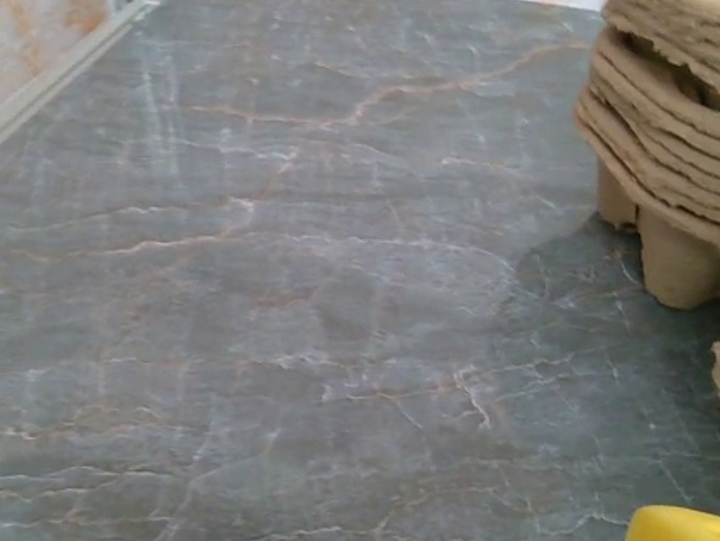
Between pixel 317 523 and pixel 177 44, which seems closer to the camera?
pixel 317 523

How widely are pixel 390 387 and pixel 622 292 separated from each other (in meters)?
0.096

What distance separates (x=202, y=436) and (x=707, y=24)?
0.573ft

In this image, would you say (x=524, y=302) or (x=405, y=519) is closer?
(x=405, y=519)

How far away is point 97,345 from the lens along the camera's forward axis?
21.2 cm

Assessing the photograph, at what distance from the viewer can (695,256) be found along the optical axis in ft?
0.697

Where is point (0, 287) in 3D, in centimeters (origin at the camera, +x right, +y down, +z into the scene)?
(-12.9, 0.6, 22.7)

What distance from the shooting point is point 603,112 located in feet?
0.749

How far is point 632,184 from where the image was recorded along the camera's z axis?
0.707 ft

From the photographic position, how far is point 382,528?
178mm

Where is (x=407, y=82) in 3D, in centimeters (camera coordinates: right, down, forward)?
(2.3, -9.5, 34.5)

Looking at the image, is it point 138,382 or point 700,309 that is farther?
point 700,309

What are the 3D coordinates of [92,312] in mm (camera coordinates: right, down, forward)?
(-93, 15, 222)

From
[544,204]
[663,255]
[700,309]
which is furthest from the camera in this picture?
[544,204]

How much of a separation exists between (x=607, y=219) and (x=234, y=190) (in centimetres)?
14.8

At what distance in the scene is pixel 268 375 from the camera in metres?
0.209

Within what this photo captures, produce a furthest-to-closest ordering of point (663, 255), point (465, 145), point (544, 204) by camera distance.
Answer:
point (465, 145) → point (544, 204) → point (663, 255)

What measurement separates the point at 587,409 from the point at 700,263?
56 mm

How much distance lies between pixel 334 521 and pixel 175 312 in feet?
0.299

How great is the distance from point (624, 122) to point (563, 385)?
8.5 cm

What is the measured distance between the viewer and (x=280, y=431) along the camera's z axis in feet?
0.642

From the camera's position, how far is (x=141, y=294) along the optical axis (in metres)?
0.229

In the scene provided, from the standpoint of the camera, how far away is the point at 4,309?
0.219m
